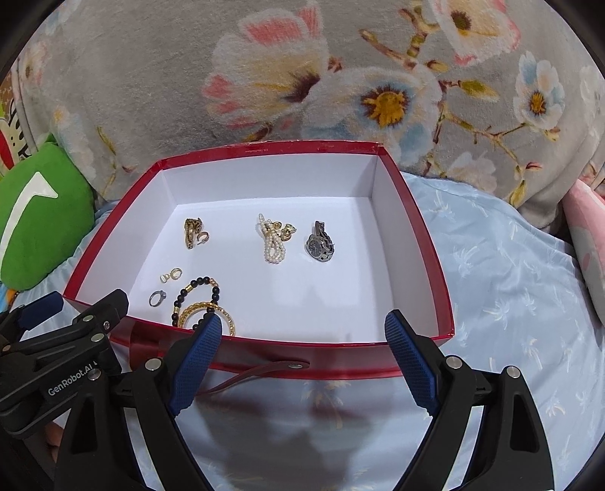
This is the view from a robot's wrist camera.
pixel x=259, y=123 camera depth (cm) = 30.2
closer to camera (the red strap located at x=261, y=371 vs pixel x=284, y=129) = red strap located at x=261, y=371
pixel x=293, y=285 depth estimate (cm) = 24.1
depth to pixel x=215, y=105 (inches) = 10.7
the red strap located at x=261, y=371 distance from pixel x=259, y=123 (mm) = 316
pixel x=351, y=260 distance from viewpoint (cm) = 25.8
